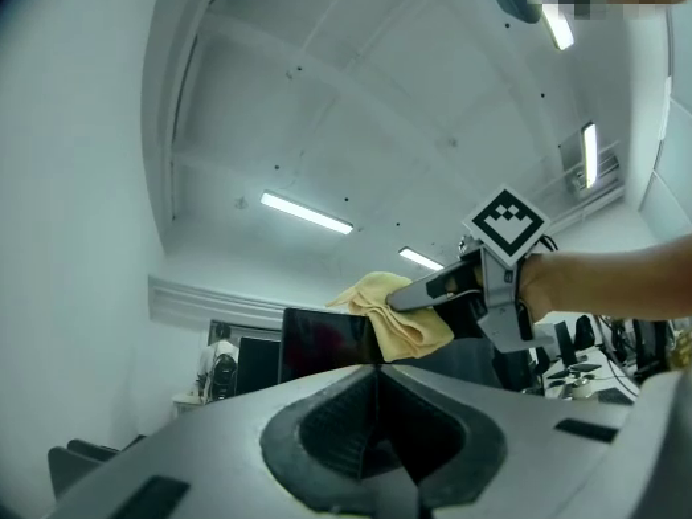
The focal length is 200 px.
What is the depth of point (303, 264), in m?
3.58
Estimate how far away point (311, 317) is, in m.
0.20
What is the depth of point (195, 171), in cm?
205.9
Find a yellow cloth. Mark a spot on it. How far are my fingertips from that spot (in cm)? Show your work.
Where the fingertips would meet: at (385, 355), depth ~ 11.0 cm
Yellow cloth: at (416, 332), depth ~ 22.9 cm
Ahead = object depth - fingertip depth = 22.9 - 11.0 = 11.9 cm
Right of the fingertips ~ 4.5 cm
Down from the fingertips ~ 2.9 cm
Straight-line distance = sqrt(ahead**2 + right**2 + down**2) = sqrt(11.9**2 + 4.5**2 + 2.9**2) = 13.0 cm
